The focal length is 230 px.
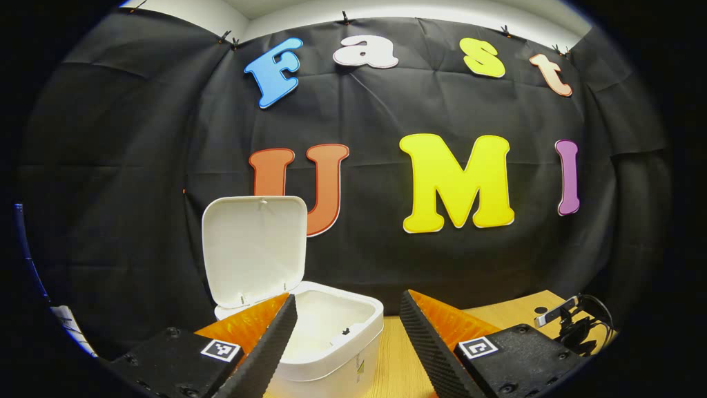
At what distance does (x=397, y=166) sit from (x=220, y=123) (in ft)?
1.98

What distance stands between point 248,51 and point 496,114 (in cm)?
96.9

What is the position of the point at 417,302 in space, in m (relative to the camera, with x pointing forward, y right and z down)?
(0.118, 0.039, 0.072)

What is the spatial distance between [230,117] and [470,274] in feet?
3.18

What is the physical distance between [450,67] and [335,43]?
42.1 cm

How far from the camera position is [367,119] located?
60.3 centimetres

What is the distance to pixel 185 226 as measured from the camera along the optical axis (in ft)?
1.82

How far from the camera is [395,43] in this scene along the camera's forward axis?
60.2 cm

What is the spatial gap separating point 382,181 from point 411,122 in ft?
0.72

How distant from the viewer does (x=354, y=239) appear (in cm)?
59.6

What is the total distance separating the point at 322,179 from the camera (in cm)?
60.2

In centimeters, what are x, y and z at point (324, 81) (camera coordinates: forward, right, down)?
(61.5, -9.3, -42.8)

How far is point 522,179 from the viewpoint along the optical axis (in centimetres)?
56.0

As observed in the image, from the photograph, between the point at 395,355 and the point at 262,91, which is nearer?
the point at 395,355

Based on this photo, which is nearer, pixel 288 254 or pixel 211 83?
pixel 288 254

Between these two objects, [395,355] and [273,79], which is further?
[273,79]

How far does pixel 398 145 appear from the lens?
59.5 cm

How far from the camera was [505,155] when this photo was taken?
56.4 centimetres

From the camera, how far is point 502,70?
1.908 ft

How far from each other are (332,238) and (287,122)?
0.41 metres

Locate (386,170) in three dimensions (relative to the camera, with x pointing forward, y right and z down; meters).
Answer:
(0.595, 0.092, -0.089)
